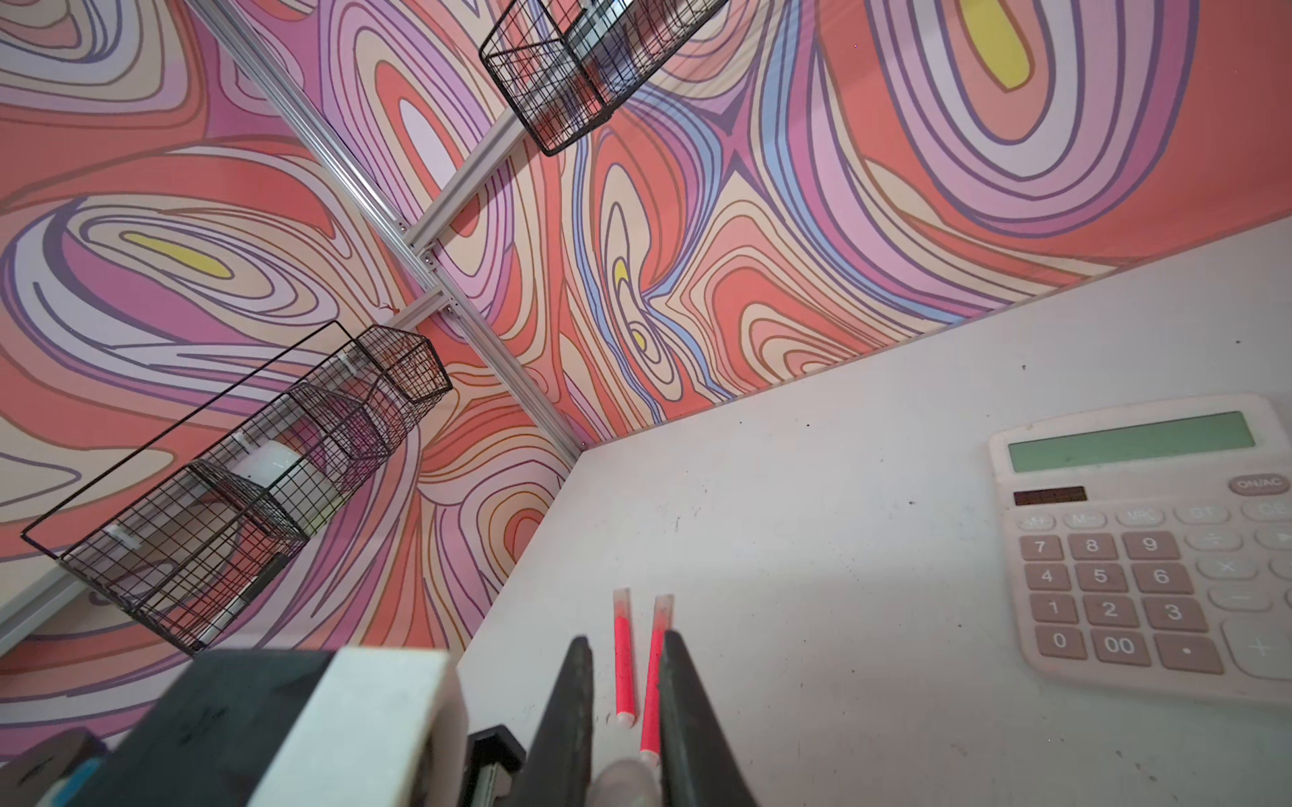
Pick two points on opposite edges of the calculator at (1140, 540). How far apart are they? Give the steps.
Real span ~ 15.0 cm
Opposite edges: (1140, 403), (1140, 689)
Apparent span = 689 - 403 = 286 px
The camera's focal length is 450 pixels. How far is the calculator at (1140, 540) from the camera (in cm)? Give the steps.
Depth = focal length * real span / apparent span = 450 * 15.0 / 286 = 23.6 cm
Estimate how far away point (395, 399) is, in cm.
66.8
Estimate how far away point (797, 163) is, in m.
0.50
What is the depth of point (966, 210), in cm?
45.5
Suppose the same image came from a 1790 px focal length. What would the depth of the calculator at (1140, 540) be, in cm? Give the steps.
Depth = focal length * real span / apparent span = 1790 * 15.0 / 286 = 93.9 cm
